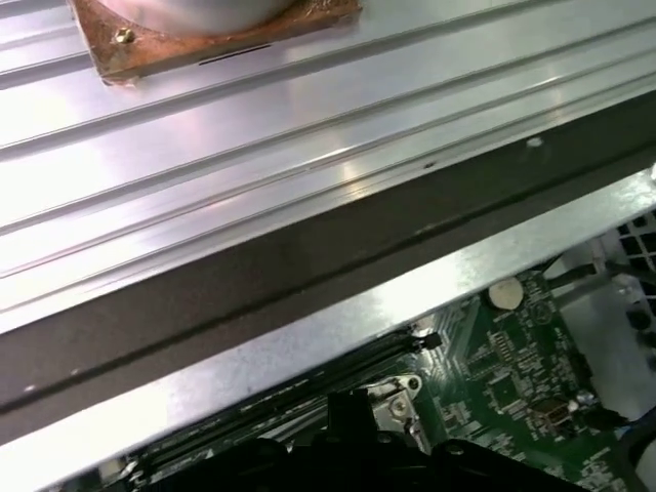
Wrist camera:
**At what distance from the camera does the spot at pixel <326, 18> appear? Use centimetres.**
24.3 cm

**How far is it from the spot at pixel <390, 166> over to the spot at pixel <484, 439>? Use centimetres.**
15.8 cm

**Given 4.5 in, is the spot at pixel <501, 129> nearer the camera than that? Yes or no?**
no

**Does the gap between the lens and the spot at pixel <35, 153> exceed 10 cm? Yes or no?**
yes

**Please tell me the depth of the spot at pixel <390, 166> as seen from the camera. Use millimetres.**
244 mm

